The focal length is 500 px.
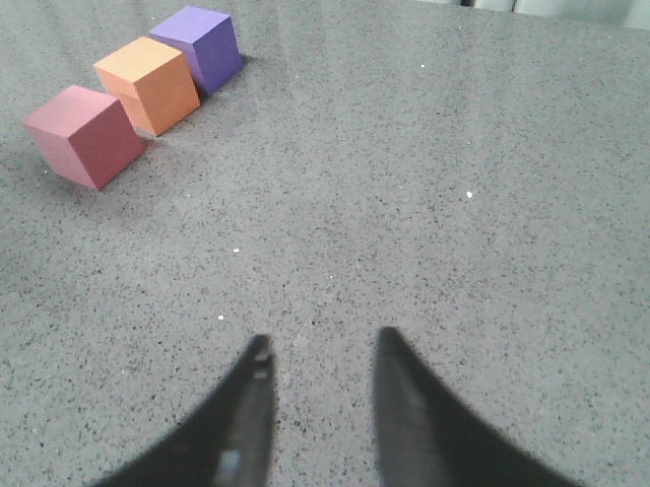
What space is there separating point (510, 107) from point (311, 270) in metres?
0.253

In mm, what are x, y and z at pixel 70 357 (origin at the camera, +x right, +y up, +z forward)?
(-166, -83, 334)

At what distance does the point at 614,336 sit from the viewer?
30.8 centimetres

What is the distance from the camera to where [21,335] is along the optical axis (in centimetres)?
35.0

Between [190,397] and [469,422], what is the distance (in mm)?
263

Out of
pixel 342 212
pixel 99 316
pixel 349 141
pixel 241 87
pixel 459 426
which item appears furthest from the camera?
pixel 241 87

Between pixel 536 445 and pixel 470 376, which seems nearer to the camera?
pixel 536 445

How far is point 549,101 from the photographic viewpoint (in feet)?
1.525

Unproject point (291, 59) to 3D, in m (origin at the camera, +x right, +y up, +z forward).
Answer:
(-0.033, 0.192, 0.558)

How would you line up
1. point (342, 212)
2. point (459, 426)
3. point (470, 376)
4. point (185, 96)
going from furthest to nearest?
point (185, 96) > point (342, 212) > point (470, 376) > point (459, 426)

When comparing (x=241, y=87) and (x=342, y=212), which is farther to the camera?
(x=241, y=87)

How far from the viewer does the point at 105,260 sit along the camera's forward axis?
0.388 meters

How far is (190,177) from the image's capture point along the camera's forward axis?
17.46 inches

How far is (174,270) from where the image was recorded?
375 mm

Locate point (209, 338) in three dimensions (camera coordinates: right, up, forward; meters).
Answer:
(-0.075, -0.071, 0.334)

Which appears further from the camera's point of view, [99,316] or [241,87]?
[241,87]

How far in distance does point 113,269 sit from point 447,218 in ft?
0.843

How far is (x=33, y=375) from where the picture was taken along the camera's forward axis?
328 mm

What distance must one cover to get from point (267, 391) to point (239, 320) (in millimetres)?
251

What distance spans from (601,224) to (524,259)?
2.64 inches

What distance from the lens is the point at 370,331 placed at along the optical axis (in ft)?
1.068

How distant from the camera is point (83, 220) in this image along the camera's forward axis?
0.419 m

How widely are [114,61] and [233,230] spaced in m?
0.209
